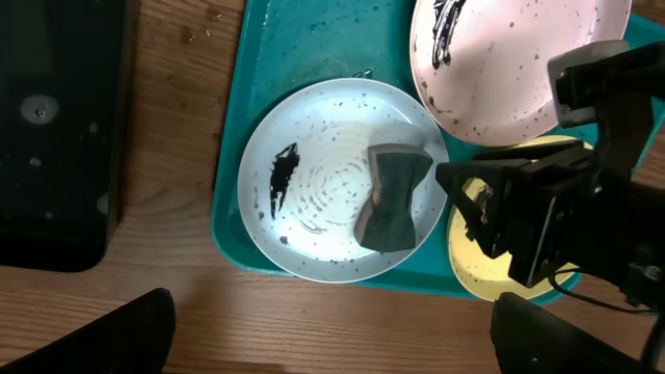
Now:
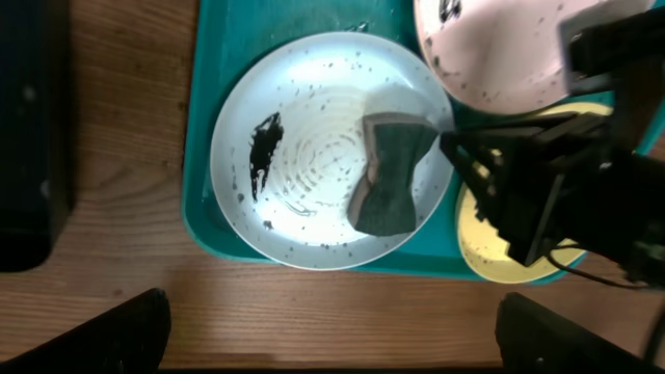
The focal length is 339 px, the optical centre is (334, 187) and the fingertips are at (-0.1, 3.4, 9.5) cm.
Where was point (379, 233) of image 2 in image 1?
[382, 249]
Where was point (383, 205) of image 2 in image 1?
[386, 224]
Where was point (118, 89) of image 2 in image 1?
[166, 123]
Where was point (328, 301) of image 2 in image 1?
[336, 315]
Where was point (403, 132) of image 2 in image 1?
[402, 160]
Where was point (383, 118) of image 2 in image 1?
[385, 149]
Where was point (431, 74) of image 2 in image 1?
[426, 112]
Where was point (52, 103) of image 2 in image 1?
[117, 133]
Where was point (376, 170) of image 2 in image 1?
[379, 193]
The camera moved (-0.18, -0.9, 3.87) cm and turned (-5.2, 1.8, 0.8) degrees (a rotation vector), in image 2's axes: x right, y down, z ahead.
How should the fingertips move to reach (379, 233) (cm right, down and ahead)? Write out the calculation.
Same point in image 1: (382, 249)
Lens distortion: small
Corrected for the turn = (382, 249) rotated by (5.2, -1.8, -0.8) degrees = (371, 217)
Parallax in y = 217 - 233 = -16 px
Pixels from centre = 217 - 187 = 30 px
Depth = (focal length * move down - pixels from centre * move ahead) / parallax = (339 * (-0.9) - 30 * 3.87) / (-16) = (-305.1 - 116.1) / (-16) = -421.2 / (-16) = 26.3 cm
Right of the camera = (x - centre x) * depth / focal length = (379 - 334) * 26.3 / 339 = 3.5 cm
Down from the camera = (y - centre y) * depth / focal length = (233 - 187) * 26.3 / 339 = 3.6 cm
From the fingertips = (right, down, depth) - fingertips = (3.5, 3.6, 26.3) - (-0.1, 3.4, 9.5) = (3.6, 0.2, 16.8) cm
Is that point where the fingertips would close? no
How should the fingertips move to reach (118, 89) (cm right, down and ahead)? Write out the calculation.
Same point in image 1: (166, 123)
Lens distortion: small
Corrected for the turn = (166, 123) rotated by (5.2, -1.8, -0.8) degrees = (148, 92)
Parallax in x = 148 - 118 = 30 px
Pixels from centre = 148 - 334 = -186 px
Depth = (focal length * move right - pixels from centre * move ahead) / parallax = (339 * (-0.18) - (-186) * 3.87) / 30 = (-61.02 - (-719.82)) / 30 = 658.8 / 30 = 22.0 cm
Right of the camera: about -14.2 cm
Down from the camera: about -6.5 cm
From the fingertips = (right, down, depth) - fingertips = (-14.2, -6.5, 22.0) - (-0.1, 3.4, 9.5) = (-14.1, -9.9, 12.5) cm
Is that point where the fingertips would close? no
